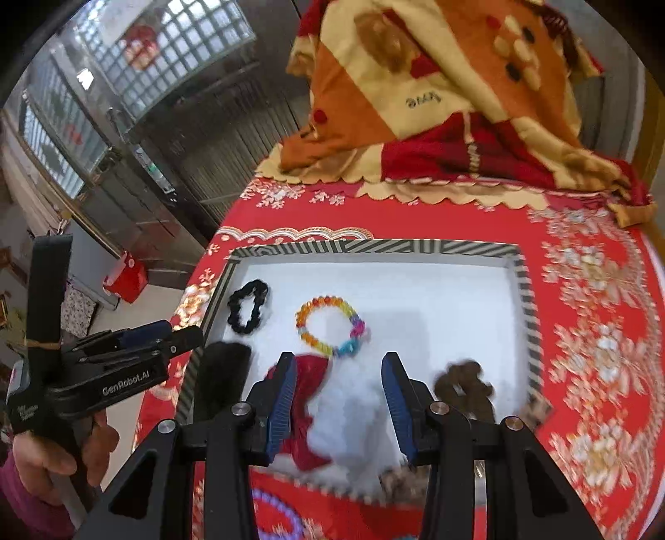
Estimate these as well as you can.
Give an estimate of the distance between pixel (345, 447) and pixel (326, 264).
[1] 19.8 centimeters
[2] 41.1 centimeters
1
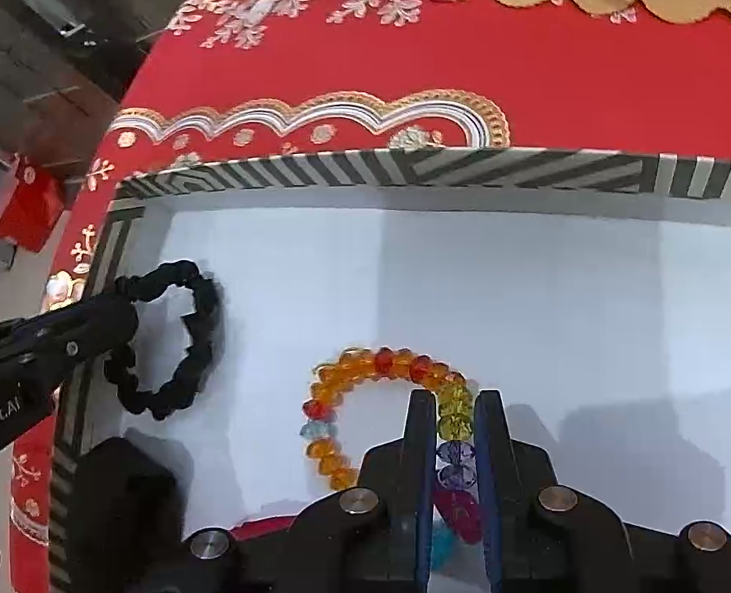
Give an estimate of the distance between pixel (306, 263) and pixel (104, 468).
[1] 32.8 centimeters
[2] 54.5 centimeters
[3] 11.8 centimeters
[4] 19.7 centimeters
3
